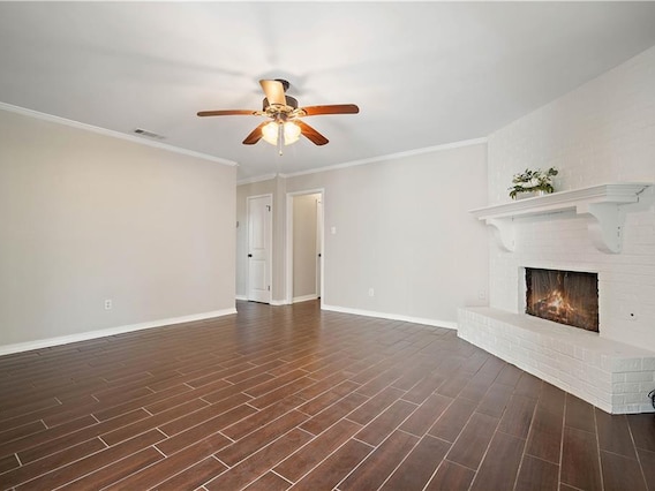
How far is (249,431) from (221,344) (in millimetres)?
1924

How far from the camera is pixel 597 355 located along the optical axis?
2390 mm

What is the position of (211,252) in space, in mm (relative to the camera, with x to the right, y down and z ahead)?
(-1872, 120, 5160)

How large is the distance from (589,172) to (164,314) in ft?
16.7

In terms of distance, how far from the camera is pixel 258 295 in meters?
6.69

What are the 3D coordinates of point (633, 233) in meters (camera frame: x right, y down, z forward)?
(2.29, -0.09, 2.57)

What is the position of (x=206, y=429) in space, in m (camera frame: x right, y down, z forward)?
(-0.73, 1.11, 1.94)

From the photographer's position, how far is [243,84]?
286 centimetres

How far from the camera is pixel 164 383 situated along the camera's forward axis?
2.59 metres

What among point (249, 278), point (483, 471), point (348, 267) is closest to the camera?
point (483, 471)

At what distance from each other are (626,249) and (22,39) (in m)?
4.69

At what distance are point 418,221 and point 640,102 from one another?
8.68 ft

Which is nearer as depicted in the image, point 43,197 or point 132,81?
point 132,81

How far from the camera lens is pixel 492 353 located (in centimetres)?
347

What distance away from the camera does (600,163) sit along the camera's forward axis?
9.40 feet

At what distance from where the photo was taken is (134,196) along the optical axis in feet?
13.9

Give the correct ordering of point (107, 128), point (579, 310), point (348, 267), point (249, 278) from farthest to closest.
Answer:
point (249, 278) → point (348, 267) → point (107, 128) → point (579, 310)

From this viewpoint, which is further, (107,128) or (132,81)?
(107,128)

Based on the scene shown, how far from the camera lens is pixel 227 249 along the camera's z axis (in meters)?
5.41

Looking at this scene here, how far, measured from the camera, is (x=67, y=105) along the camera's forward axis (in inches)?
127

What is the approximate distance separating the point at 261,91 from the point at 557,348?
3354 mm

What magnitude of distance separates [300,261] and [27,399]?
4899 millimetres

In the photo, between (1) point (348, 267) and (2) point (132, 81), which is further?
(1) point (348, 267)
